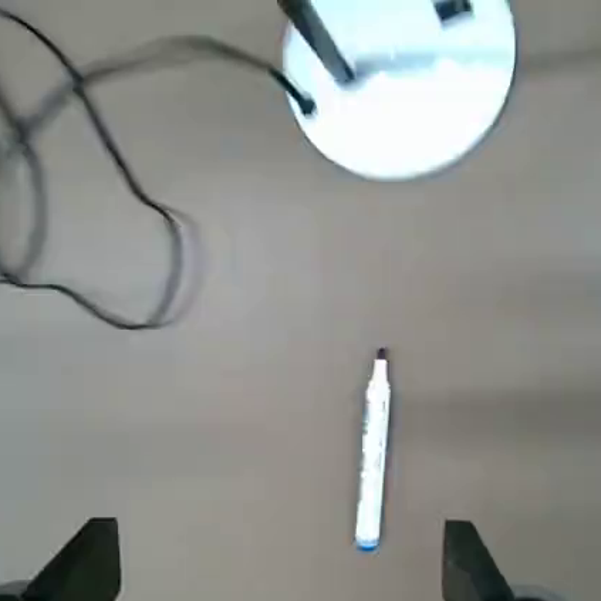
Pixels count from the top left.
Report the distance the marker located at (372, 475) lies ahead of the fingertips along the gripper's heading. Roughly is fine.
21 centimeters

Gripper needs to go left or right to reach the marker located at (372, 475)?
right

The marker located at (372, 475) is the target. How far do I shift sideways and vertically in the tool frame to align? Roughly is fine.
right 4 centimeters, down 6 centimeters

